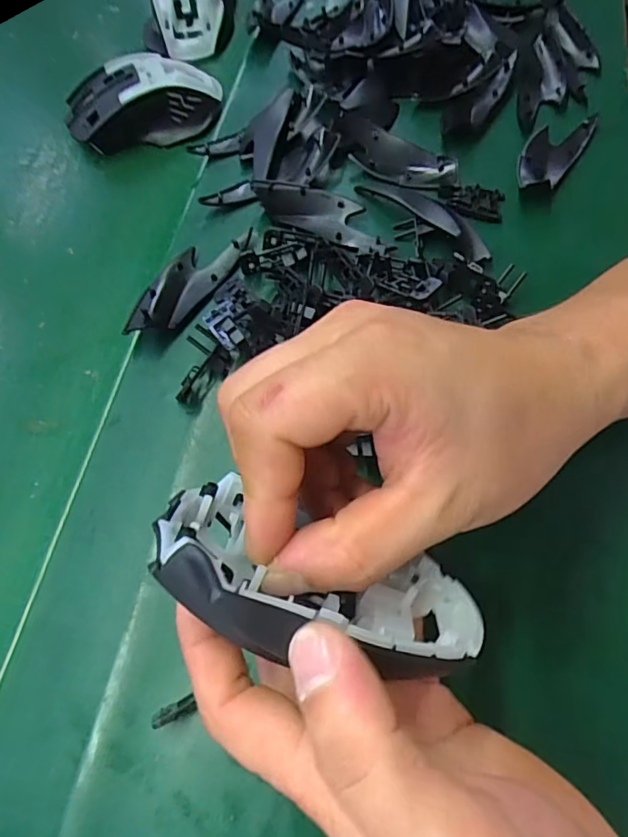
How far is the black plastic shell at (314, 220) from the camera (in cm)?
34.9
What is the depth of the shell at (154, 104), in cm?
39.4
